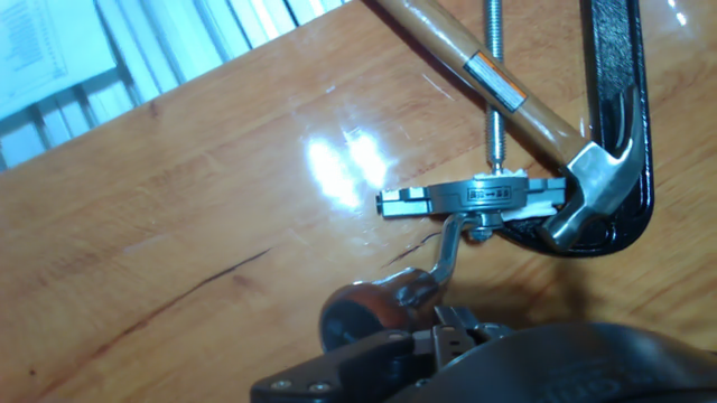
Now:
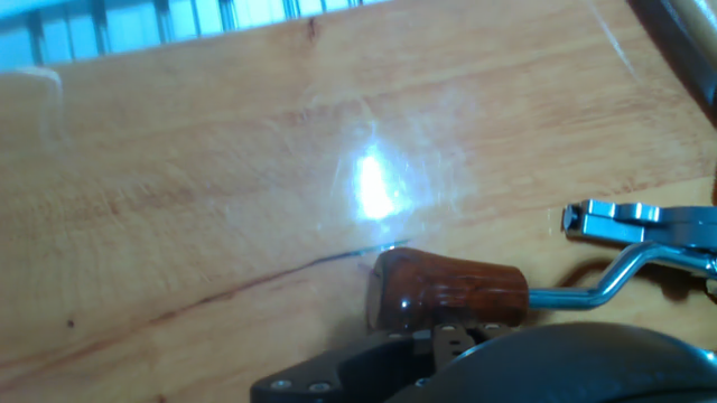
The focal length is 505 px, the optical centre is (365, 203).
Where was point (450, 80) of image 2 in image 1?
[270, 121]
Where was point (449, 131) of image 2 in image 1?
[278, 161]
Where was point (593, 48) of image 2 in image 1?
[371, 70]
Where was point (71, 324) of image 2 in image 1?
[32, 372]
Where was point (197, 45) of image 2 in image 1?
[72, 144]
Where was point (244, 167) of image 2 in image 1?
[131, 226]
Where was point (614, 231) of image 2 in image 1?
[407, 208]
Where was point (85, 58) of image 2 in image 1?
out of view
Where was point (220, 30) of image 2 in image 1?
[87, 129]
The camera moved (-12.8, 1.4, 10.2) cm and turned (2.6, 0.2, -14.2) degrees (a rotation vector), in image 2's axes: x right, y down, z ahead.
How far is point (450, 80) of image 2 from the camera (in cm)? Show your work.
Same point in image 1: (270, 121)
Lens distortion: small
Without the rotation = (270, 121) rotated by (-2.6, -0.2, 14.2) degrees = (289, 123)
Shift in x = 289 − 450 = -161 px
Pixels from centre = 289 − 365 = -76 px
Depth = (focal length × move right − pixels from centre × move ahead) ÷ shift = (505 × (-12.8) − (-76) × 10.2) ÷ (-161) = (-6464 − (-775.2)) ÷ (-161) = -5688.8 ÷ (-161) = 35.3 cm
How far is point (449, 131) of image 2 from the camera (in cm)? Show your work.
Same point in image 1: (278, 161)
Lens distortion: small
Without the rotation = (278, 161) rotated by (-2.6, -0.2, 14.2) degrees = (287, 164)
Shift in x = 287 − 449 = -162 px
Pixels from centre = 287 − 365 = -78 px
Depth = (focal length × move right − pixels from centre × move ahead) ÷ shift = (505 × (-12.8) − (-78) × 10.2) ÷ (-162) = (-6464 − (-795.6)) ÷ (-162) = -5668.4 ÷ (-162) = 35.0 cm
